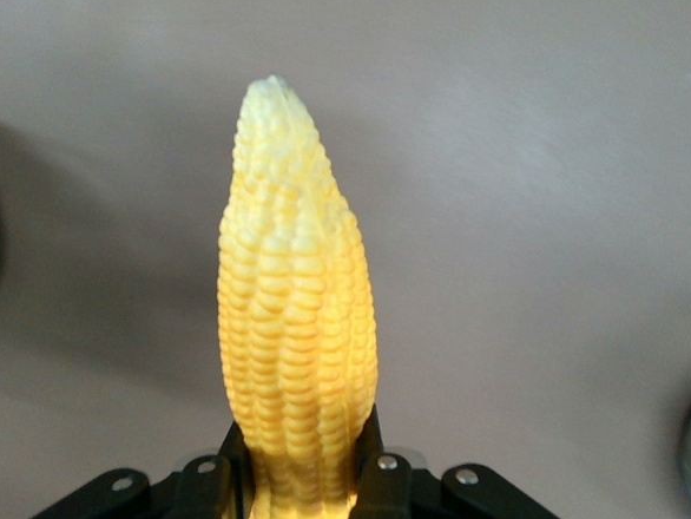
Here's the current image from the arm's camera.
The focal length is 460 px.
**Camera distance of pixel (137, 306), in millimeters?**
409 millimeters.

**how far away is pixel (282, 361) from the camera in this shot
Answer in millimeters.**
111 millimeters.

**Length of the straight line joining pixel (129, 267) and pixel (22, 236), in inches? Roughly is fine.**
4 inches.

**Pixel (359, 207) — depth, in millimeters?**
374 millimeters.

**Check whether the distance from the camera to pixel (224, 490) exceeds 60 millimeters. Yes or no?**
Yes.

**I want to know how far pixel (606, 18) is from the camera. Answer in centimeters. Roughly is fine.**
33 centimeters.

